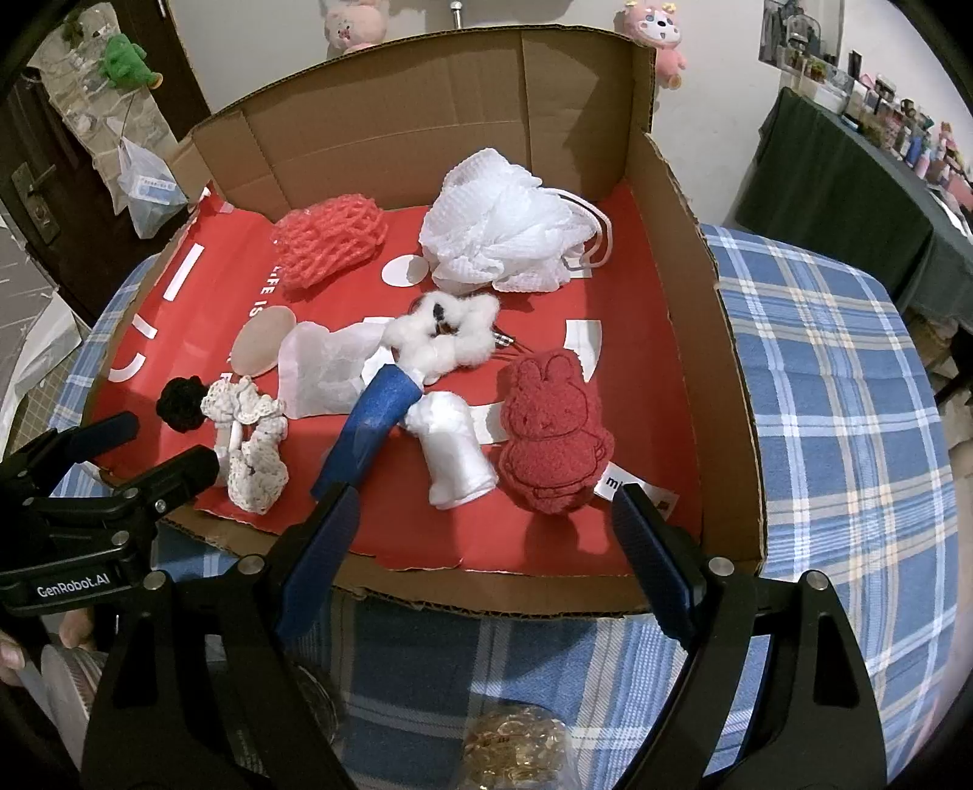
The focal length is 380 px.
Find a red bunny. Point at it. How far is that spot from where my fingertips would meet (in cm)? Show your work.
Where the fingertips would meet: at (486, 491), depth ≈ 12.9 cm
Red bunny: at (555, 456), depth ≈ 13.7 cm
Forward = object depth − fingertip depth = 13.7 − 12.9 = 0.8 cm
Right of the fingertips ≈ 2.6 cm
Down from the fingertips ≈ -1.1 cm
Straight-line distance = √(forward² + right² + down²) = √(0.8² + 2.6² + (-1.1)²) = 2.9 cm
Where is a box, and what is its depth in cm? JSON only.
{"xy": [380, 121], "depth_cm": 21.1}
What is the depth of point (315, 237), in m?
0.205
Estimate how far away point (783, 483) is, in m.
0.142
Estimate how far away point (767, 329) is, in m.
0.188
